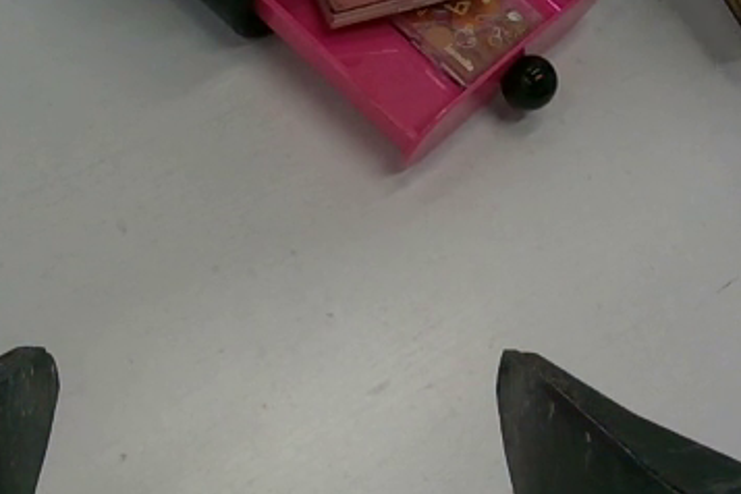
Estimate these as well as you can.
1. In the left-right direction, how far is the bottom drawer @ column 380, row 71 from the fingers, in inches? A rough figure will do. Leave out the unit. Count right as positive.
2
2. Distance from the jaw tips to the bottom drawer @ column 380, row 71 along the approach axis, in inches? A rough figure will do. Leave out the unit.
12
